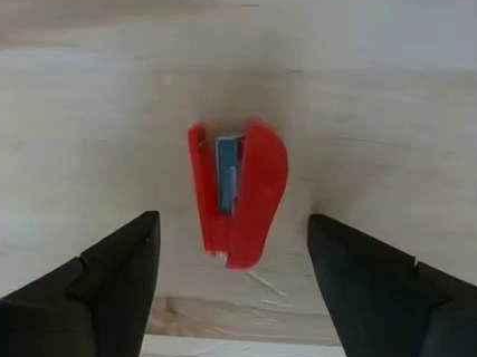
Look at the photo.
**what's the in-plane offset to the stapler from the tool tip's line**
Move 0.3 cm left and 1.8 cm up to align with the stapler.

